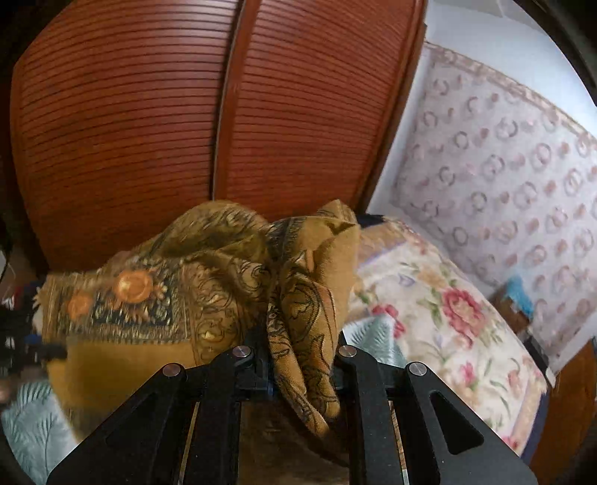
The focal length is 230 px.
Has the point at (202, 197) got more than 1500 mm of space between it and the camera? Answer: no
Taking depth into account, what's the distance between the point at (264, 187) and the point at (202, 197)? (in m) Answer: The distance is about 0.216 m.
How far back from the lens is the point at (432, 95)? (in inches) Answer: Approximately 51.1 in.
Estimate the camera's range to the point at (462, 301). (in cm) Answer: I'd estimate 80.1 cm.
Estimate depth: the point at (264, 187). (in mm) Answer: The depth is 779 mm.
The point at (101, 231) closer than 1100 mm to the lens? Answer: yes
